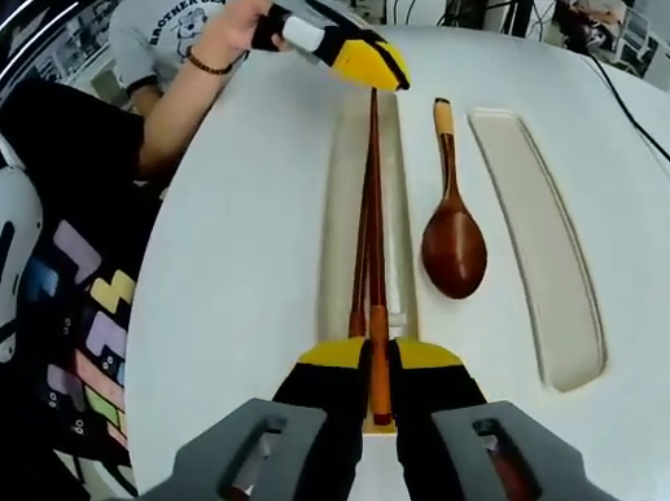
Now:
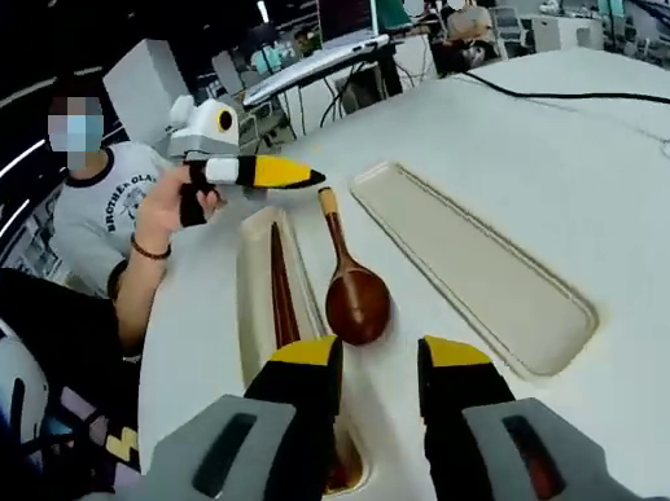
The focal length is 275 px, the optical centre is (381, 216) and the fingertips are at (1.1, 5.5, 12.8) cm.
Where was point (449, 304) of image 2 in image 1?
[524, 293]
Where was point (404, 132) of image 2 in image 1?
[531, 88]
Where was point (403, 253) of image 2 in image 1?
[505, 219]
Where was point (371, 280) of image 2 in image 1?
[475, 233]
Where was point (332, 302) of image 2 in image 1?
[433, 234]
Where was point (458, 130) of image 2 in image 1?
[578, 118]
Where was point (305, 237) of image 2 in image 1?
[410, 142]
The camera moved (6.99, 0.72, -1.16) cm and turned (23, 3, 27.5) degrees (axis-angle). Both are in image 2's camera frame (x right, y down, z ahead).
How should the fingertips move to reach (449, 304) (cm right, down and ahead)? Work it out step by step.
Same point in image 1: (524, 293)
Lens distortion: too large to triangulate
Depth ≈ 14.6 cm
Right of the camera ≈ 3.8 cm
Down from the camera ≈ 5.0 cm
Offset = (right, down, depth) − fingertips = (3.8, 5.0, 14.6) − (1.1, 5.5, 12.8) = (2.7, -0.5, 1.8) cm
If I closed now, would that point be between the fingertips? no
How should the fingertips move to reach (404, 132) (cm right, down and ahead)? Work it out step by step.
Same point in image 1: (531, 88)
Lens distortion: too large to triangulate
Depth ≈ 34.2 cm
Right of the camera ≈ 3.0 cm
Down from the camera ≈ -10.8 cm
Offset = (right, down, depth) − fingertips = (3.0, -10.8, 34.2) − (1.1, 5.5, 12.8) = (1.9, -16.3, 21.4) cm
If I closed now, would that point be between the fingertips? no
